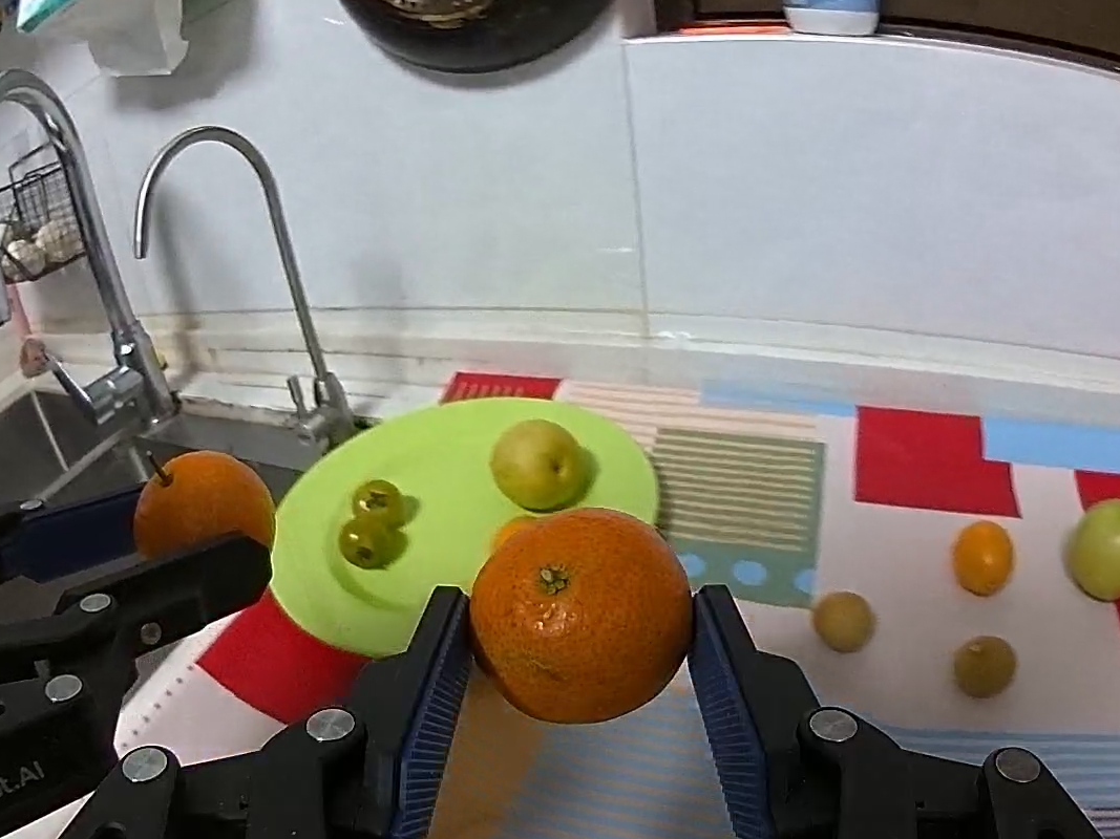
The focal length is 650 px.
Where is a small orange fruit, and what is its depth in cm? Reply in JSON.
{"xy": [205, 494], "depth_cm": 13.8}
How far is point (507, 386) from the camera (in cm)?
46.7
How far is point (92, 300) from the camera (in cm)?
69.0
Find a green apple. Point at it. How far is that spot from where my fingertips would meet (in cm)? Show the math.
Where the fingertips would meet: pixel (585, 606), depth ≈ 12.9 cm
Green apple: pixel (537, 460), depth ≈ 33.8 cm
Forward = object depth - fingertip depth = 33.8 - 12.9 = 20.9 cm
Right of the fingertips ≈ -2.3 cm
Down from the fingertips ≈ -1.9 cm
Straight-line distance = √(forward² + right² + down²) = √(20.9² + (-2.3)² + (-1.9)²) = 21.1 cm
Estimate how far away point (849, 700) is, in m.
0.235
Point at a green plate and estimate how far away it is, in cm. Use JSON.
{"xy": [432, 451], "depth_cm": 41.0}
